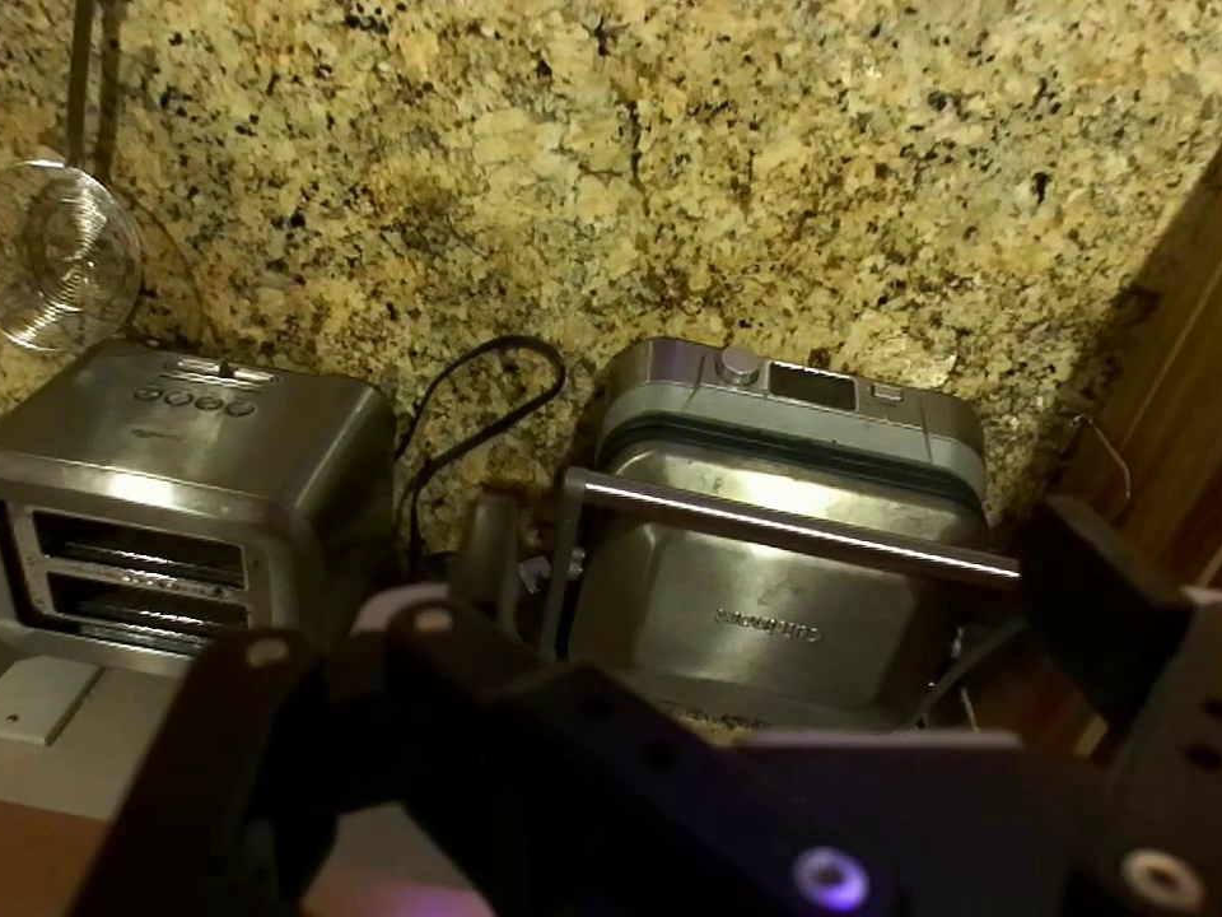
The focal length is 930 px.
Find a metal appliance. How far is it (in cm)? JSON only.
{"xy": [172, 492], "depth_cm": 62.5}
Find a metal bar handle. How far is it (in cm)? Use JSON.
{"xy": [704, 513], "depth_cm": 58.7}
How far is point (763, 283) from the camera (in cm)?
68.7
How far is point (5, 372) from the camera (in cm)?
80.6
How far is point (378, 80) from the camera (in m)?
0.635
